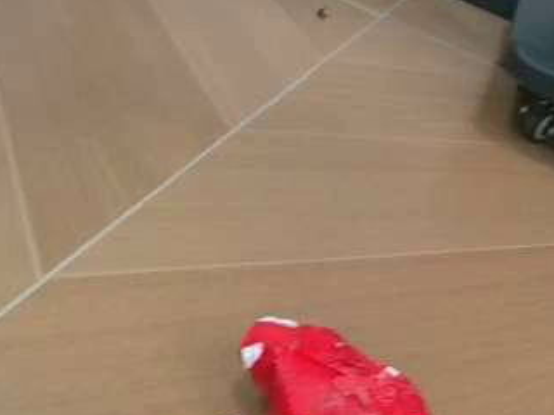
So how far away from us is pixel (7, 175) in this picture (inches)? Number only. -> 15
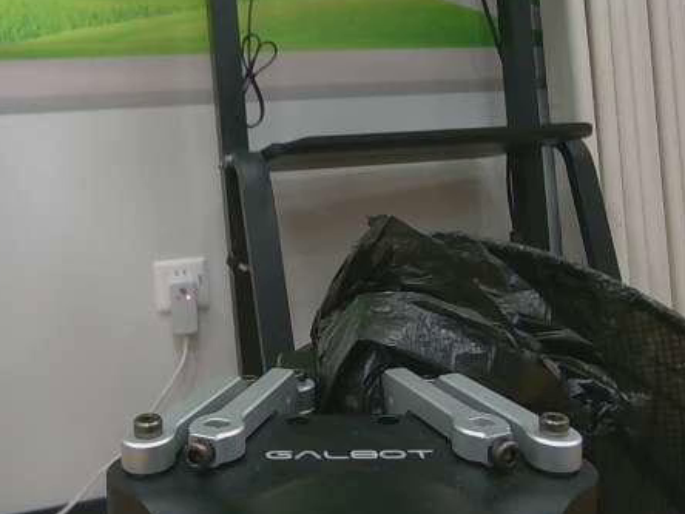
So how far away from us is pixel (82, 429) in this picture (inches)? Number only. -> 38
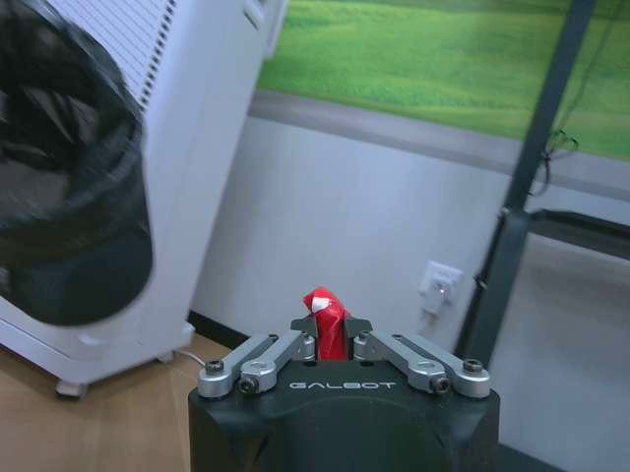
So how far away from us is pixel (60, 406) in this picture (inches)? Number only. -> 27
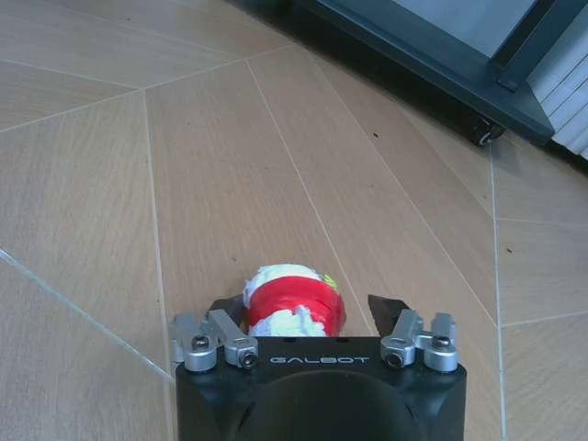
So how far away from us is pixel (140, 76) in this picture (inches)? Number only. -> 14
